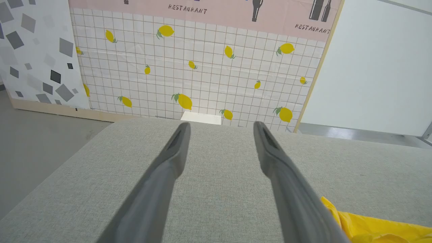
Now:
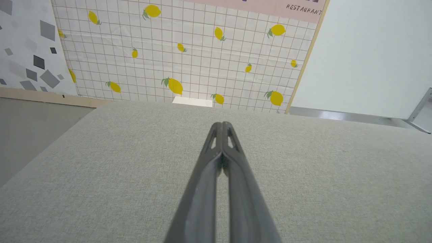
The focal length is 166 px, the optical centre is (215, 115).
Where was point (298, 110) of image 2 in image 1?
[307, 126]
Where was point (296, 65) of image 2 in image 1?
[305, 82]
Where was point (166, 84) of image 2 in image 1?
[176, 99]
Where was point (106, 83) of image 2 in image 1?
[118, 97]
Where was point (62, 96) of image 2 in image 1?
[75, 109]
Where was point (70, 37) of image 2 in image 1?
[86, 54]
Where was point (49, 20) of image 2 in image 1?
[68, 38]
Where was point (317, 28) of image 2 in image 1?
[326, 47]
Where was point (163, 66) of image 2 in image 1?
[174, 83]
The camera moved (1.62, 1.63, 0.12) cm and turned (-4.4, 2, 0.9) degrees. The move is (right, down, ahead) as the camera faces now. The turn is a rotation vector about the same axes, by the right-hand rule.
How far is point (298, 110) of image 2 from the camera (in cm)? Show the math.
In image 1: (307, 126)
Lens distortion: small
Without the rotation = (307, 126) rotated by (4.4, -2, -0.9) degrees = (299, 112)
Parallax in y = 112 - 110 = 2 px, too small to triangulate
Depth ≈ 124.7 cm
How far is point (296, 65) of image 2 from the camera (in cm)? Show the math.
In image 1: (305, 82)
Lens distortion: small
Without the rotation = (305, 82) rotated by (4.4, -2, -0.9) degrees = (299, 68)
Parallax in x = 299 - 296 = 3 px, too small to triangulate
Depth ≈ 89.1 cm
